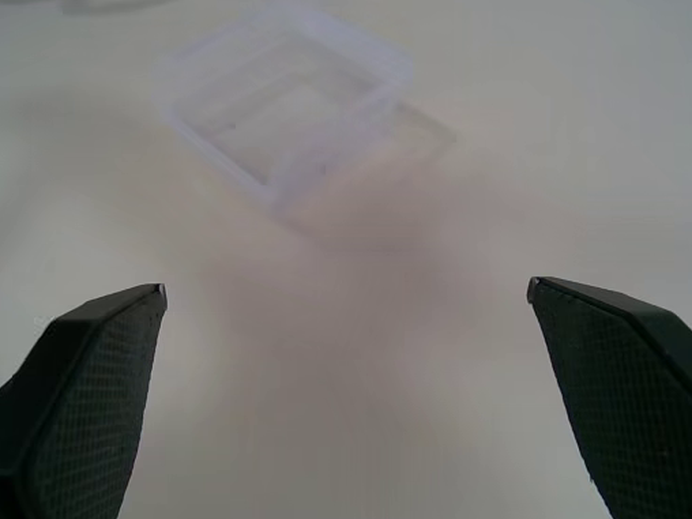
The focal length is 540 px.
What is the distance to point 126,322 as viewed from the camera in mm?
81

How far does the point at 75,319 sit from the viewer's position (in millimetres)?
74

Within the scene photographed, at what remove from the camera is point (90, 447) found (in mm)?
66

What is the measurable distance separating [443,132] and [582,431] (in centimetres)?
26.7

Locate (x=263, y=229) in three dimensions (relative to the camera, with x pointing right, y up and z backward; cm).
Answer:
(-4.4, 1.6, -28.2)

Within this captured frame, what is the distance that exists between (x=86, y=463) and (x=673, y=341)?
0.251ft

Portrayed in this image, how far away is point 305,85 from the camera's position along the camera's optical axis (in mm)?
351

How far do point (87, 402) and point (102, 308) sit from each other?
19 millimetres

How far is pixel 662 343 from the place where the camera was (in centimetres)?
7.2

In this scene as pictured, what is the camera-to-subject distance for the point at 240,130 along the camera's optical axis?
0.324 metres

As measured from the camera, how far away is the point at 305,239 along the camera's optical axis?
0.280m

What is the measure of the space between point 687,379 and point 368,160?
261 millimetres

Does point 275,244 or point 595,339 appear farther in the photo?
point 275,244

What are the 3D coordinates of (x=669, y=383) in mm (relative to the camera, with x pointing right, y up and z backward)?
(39, -15, -68)

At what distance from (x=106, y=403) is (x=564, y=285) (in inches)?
3.02

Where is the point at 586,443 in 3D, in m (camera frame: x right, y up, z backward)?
(0.037, -0.029, -0.086)

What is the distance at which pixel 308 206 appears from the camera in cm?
29.4

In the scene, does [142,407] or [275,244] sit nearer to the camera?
[142,407]

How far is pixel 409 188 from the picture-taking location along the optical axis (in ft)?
1.000
